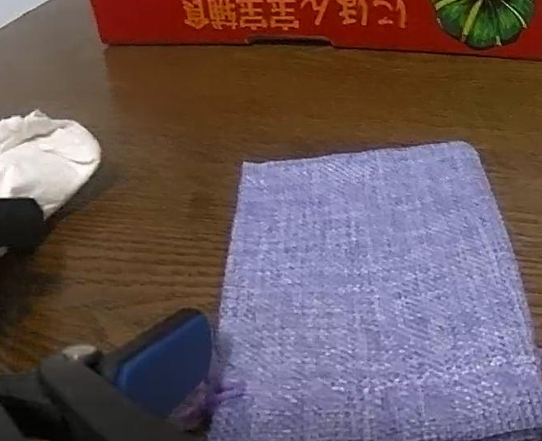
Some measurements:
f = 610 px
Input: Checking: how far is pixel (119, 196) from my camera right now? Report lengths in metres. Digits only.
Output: 0.274
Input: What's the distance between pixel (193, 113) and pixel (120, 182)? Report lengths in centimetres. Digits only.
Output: 6.6
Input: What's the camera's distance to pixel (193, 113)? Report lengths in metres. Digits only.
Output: 0.327
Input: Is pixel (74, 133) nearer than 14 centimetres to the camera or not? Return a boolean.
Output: False
